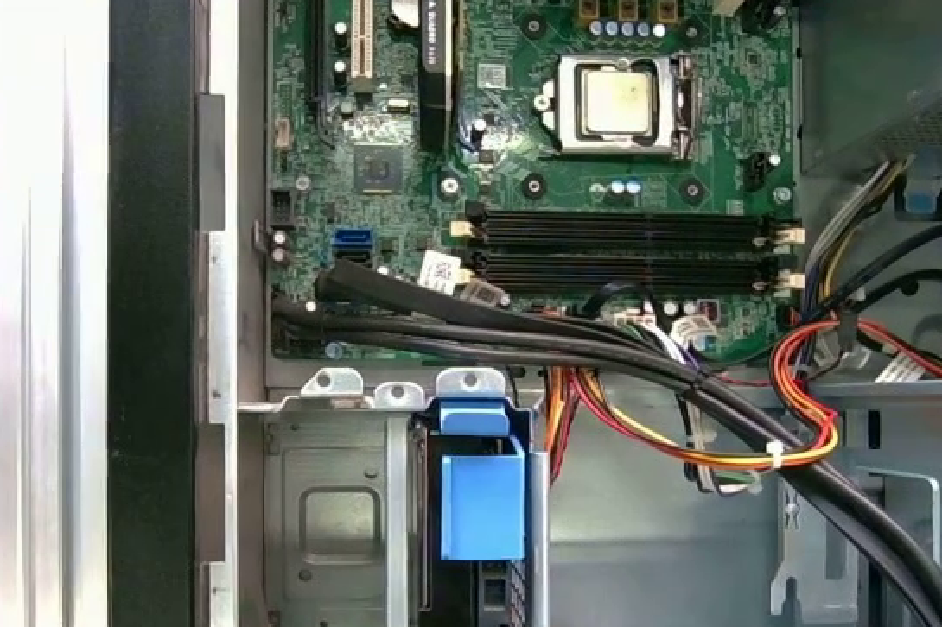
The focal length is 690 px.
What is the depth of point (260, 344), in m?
0.291
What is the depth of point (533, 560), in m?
0.182
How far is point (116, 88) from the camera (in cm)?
14.9
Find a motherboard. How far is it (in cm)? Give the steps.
Position in the image: (521, 144)
Opposite edges: (268, 170), (792, 170)
Span in the image = 792 - 268 = 524 px
Real span ≈ 24.5 cm
Depth = focal length × real span / span in the image = 690 × 24.5 / 524 = 32.3 cm
